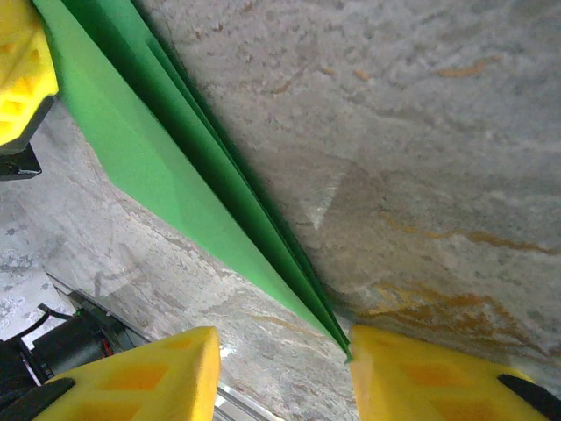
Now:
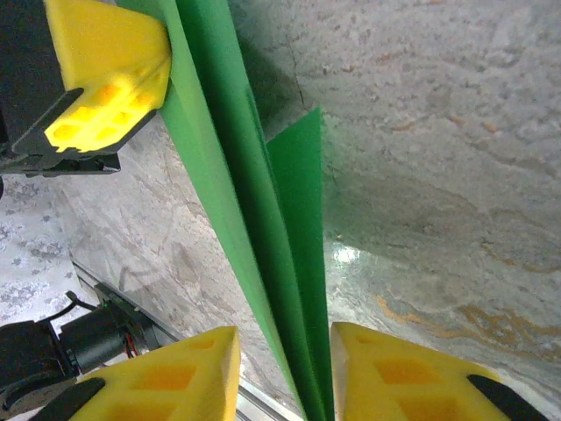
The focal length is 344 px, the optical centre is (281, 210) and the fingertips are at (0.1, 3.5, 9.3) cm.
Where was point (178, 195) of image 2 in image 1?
[109, 193]
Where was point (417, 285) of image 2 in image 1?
[331, 264]
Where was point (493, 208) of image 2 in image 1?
[382, 170]
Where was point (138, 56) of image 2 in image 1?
[0, 31]
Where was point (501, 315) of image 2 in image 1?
[412, 288]
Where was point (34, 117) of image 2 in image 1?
out of view
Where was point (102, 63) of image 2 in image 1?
out of view
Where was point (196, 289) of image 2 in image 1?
[149, 289]
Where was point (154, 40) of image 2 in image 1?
[17, 13]
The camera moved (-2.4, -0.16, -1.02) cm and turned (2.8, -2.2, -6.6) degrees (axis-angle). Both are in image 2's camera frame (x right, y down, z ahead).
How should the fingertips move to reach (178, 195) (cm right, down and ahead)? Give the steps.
Match in image 1: (109, 193)
Lens distortion: small
Without the rotation = (109, 193) rotated by (-2.8, 2.2, 6.6) degrees = (128, 191)
Parallax in x = 128 - 178 = -50 px
Pixels from centre = 128 - 281 = -153 px
Depth = (focal length * move right - pixels from centre * move ahead) / parallax = (344 * (-2.4) - (-153) * (-1.02)) / (-50) = (-825.6 - 156.06) / (-50) = -981.66 / (-50) = 19.6 cm
Right of the camera = (x - centre x) * depth / focal length = (178 - 281) * 19.6 / 344 = -5.9 cm
Down from the camera = (y - centre y) * depth / focal length = (195 - 210) * 19.6 / 344 = -0.9 cm
From the fingertips = (right, down, depth) - fingertips = (-5.9, -0.9, 19.6) - (0.1, 3.5, 9.3) = (-6.0, -4.4, 10.3) cm
Between the fingers? no
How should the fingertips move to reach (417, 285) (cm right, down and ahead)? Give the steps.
Match in image 1: (331, 264)
Lens distortion: small
Without the rotation = (331, 264) rotated by (-2.8, 2.2, 6.6) degrees = (337, 288)
Parallax in x = 337 - 417 = -80 px
Pixels from centre = 337 - 281 = 56 px
Depth = (focal length * move right - pixels from centre * move ahead) / parallax = (344 * (-2.4) - 56 * (-1.02)) / (-80) = (-825.6 - (-57.12)) / (-80) = -768.48 / (-80) = 9.6 cm
Right of the camera = (x - centre x) * depth / focal length = (417 - 281) * 9.6 / 344 = 3.8 cm
Down from the camera = (y - centre y) * depth / focal length = (285 - 210) * 9.6 / 344 = 2.1 cm
From the fingertips = (right, down, depth) - fingertips = (3.8, 2.1, 9.6) - (0.1, 3.5, 9.3) = (3.7, -1.4, 0.3) cm
Between the fingers? maybe
